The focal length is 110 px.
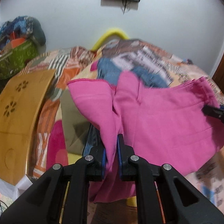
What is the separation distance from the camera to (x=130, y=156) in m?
0.076

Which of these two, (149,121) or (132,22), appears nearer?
(149,121)

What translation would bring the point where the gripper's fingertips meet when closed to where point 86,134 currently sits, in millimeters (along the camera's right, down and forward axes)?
(-47, 8, 62)

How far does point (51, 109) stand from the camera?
1.125ft

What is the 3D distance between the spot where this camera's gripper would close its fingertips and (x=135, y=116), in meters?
0.041

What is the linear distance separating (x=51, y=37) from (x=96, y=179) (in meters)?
1.456

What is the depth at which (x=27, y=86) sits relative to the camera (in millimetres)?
347

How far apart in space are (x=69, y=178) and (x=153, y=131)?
0.112 metres

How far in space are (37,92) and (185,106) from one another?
1.500 feet

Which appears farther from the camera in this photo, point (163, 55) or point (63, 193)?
point (163, 55)

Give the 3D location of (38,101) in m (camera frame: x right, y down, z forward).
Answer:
(-0.257, -0.036, 0.303)

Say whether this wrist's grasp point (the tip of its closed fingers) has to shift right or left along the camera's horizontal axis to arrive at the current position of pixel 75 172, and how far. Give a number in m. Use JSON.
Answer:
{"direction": "left", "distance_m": 0.024}

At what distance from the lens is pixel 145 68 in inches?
14.90

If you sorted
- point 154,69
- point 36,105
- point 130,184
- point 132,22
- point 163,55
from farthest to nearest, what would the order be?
point 132,22 → point 163,55 → point 154,69 → point 36,105 → point 130,184

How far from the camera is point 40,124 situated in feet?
0.944

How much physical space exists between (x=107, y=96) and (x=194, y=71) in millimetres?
573

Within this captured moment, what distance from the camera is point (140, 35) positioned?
1.021 m

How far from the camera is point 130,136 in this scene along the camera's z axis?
0.121 metres

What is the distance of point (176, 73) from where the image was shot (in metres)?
0.400

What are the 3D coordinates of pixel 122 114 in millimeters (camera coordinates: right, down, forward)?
(12, 3, 133)

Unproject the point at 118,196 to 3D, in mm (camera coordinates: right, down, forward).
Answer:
(7, 95, 92)

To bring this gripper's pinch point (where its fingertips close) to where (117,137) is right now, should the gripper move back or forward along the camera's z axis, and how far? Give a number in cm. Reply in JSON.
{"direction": "back", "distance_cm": 2.1}

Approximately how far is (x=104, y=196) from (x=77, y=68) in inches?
23.93

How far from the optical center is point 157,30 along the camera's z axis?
3.108 ft

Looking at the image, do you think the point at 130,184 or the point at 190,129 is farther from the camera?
the point at 190,129

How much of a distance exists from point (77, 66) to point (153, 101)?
0.544 m

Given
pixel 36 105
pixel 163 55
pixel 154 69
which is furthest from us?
pixel 163 55
